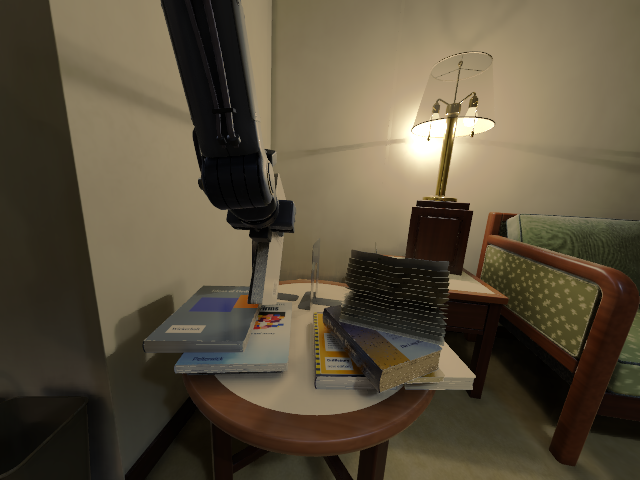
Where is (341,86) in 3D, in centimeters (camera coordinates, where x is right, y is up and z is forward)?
(12.1, 86.6, 128.8)

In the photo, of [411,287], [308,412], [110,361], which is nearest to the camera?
[308,412]

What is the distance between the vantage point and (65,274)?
493mm

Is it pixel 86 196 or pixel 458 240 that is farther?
pixel 458 240

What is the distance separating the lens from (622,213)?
47.62 inches

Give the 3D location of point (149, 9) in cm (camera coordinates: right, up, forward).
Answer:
(-42.0, 56.7, 56.2)

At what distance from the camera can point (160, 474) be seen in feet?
2.180

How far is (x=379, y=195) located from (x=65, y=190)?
127.2 centimetres

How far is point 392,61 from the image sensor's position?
1.228m

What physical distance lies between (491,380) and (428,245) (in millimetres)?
696

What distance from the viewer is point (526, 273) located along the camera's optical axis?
0.951 meters

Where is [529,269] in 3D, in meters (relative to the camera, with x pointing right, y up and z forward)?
(0.860, -0.121, 0.937)

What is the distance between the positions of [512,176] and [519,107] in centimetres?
34.7

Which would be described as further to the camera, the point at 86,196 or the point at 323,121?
the point at 323,121

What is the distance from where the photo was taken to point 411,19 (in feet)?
3.872

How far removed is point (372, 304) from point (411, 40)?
1.432 metres

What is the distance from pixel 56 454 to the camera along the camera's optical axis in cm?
46.4

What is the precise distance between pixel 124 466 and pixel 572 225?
183.8cm

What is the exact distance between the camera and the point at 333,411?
1.259ft

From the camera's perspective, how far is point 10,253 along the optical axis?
0.505 m

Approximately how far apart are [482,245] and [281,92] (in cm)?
145.0

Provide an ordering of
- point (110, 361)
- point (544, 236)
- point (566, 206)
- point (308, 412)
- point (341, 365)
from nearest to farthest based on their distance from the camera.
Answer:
point (308, 412)
point (341, 365)
point (110, 361)
point (544, 236)
point (566, 206)

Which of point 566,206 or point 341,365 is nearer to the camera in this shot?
point 341,365
